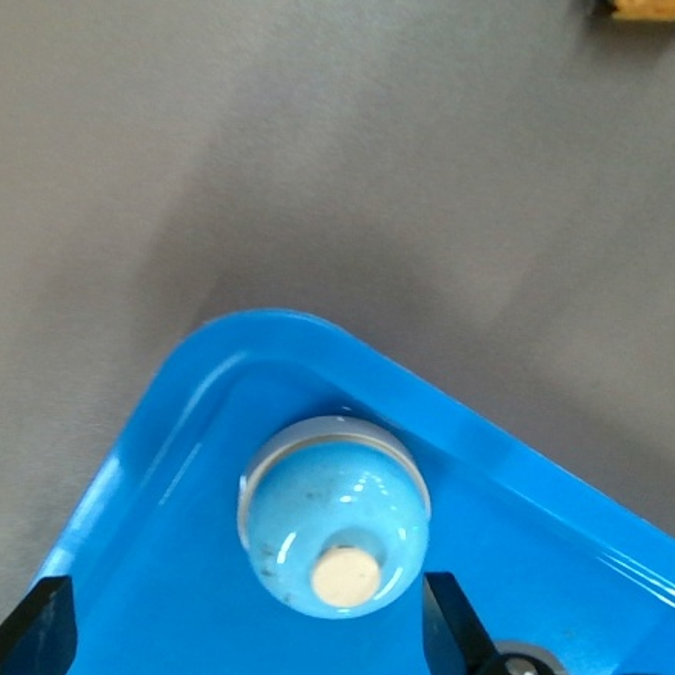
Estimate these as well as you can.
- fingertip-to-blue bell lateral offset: Right: 25 mm
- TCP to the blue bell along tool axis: 9 mm
